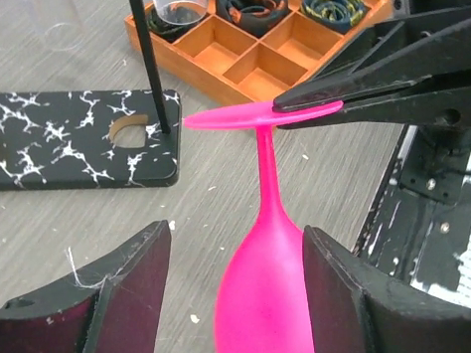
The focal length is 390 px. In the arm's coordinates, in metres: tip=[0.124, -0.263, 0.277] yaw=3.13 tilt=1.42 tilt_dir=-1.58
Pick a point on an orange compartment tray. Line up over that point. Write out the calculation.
Orange compartment tray: at (236, 67)
Going straight down, the gripper lands at: (236, 285)
Offset right in the picture ≈ -0.006 m
Offset up in the picture ≈ 0.336 m
Picture right, in the arm's axes = (cos(yaw), sin(yaw)) = (cos(3.13), sin(3.13)) = (-1.000, 0.012)
Picture up, in the arm's axes = (-sin(yaw), cos(yaw)) = (-0.012, -1.000)
Move = offset right × picture right + offset up × picture up = -0.006 × (-1.000, 0.012) + 0.336 × (-0.012, -1.000) = (0.002, -0.336) m
Target = tip + move = (0.124, -0.263) + (0.002, -0.336) = (0.126, -0.599) m
Length of the move = √(0.002² + (-0.336)²) = 0.336 m
Already lined up (within 0.02 m)? 0.336 ≥ 0.02, so no
